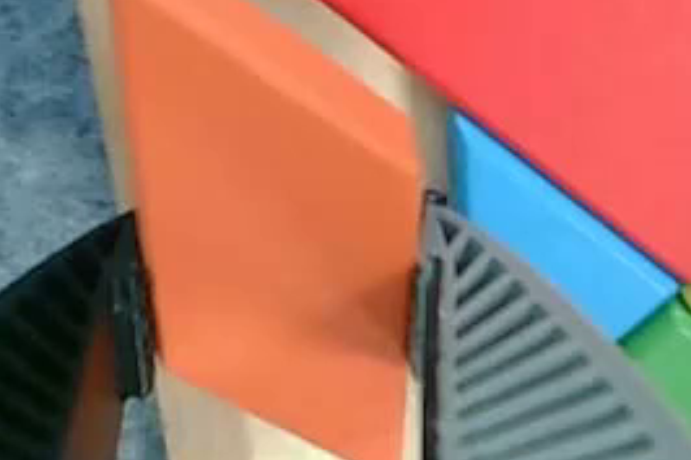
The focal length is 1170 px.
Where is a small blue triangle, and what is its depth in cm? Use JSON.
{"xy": [502, 193], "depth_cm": 12.8}
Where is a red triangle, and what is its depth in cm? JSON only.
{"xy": [687, 37], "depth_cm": 11.9}
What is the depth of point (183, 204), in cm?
11.8
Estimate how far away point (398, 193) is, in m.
0.113
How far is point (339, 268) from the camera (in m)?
0.121
